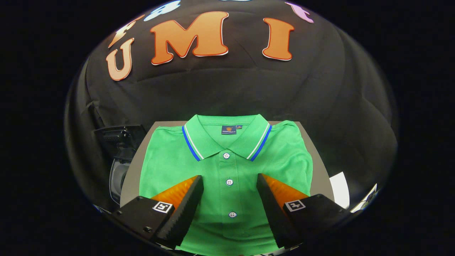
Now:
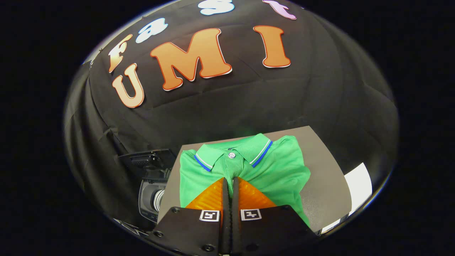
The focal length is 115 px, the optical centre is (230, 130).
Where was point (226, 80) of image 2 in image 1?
[218, 62]
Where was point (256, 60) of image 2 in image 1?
[256, 48]
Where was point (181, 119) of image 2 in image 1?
[162, 97]
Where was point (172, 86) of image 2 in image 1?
[160, 61]
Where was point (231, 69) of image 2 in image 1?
[226, 52]
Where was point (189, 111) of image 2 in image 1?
[172, 89]
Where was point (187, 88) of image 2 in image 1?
[175, 64]
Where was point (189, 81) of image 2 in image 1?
[180, 57]
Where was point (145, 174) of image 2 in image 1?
[117, 153]
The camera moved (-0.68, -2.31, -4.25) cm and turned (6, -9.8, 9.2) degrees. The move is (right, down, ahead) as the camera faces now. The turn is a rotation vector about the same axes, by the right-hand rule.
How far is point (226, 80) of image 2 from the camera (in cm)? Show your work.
In image 1: (218, 62)
Lens distortion: too large to triangulate
Depth by eye ≈ 52.6 cm
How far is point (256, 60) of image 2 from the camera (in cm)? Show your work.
In image 1: (256, 48)
Lens distortion: too large to triangulate
Depth by eye ≈ 45.1 cm
